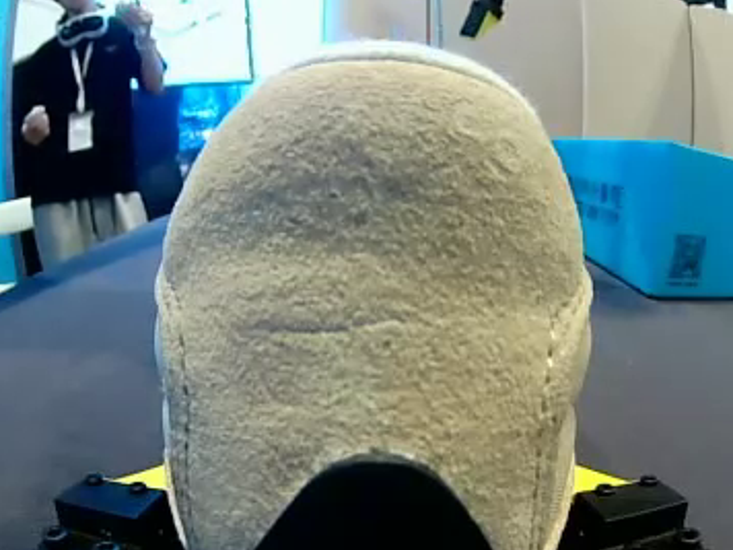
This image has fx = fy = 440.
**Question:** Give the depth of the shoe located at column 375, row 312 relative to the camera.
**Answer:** 0.054 metres

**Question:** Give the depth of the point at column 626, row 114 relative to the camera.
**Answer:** 1.603 metres

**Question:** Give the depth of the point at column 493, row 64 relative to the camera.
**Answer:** 1.655 metres

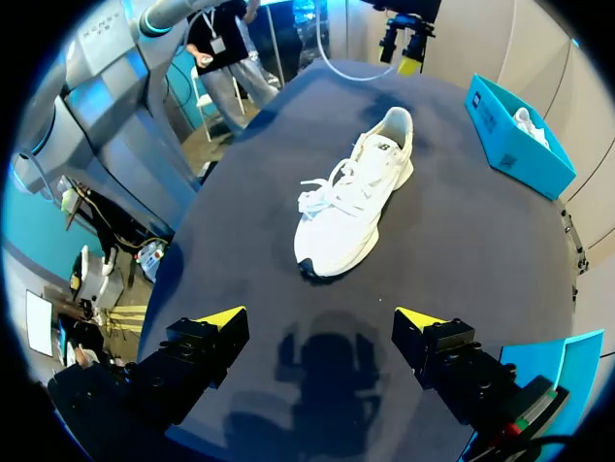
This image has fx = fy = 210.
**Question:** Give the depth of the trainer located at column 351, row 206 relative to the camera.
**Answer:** 0.244 metres

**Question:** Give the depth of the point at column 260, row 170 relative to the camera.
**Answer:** 0.398 metres

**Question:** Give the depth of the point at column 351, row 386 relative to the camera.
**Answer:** 0.209 metres

